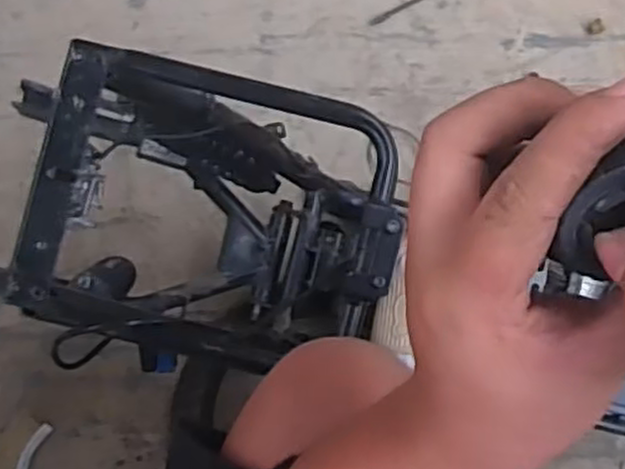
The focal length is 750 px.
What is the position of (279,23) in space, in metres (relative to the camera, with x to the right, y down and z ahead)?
(-0.047, -0.300, 1.093)

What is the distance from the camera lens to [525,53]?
1.087 metres

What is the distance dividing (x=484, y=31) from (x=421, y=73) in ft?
0.359

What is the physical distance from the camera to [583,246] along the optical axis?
8.81 inches

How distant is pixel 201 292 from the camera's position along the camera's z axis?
2.834 feet

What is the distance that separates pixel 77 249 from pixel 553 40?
724 mm

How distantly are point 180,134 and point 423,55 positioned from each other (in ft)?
1.578

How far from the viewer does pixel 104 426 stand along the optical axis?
0.975 meters

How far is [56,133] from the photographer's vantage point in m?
0.570

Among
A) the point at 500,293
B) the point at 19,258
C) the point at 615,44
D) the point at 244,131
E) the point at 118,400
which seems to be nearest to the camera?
the point at 500,293

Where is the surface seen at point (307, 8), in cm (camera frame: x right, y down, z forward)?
(-0.7, -32.1, 109.5)

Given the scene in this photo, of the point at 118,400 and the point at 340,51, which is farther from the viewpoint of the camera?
the point at 340,51

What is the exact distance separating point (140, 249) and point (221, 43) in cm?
31.4

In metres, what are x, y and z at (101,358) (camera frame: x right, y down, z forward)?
(-0.276, 0.162, 0.974)

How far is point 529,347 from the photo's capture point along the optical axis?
0.235 metres

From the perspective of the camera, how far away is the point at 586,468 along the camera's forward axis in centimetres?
94.6

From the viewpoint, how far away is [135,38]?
3.567ft

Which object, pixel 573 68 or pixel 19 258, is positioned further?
pixel 573 68

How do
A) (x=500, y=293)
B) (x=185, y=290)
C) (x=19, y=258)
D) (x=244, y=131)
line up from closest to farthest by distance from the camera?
(x=500, y=293), (x=19, y=258), (x=244, y=131), (x=185, y=290)

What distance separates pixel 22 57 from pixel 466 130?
100.8cm

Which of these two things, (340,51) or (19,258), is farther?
(340,51)

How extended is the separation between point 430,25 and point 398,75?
0.085m

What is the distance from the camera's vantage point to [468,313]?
8.98 inches
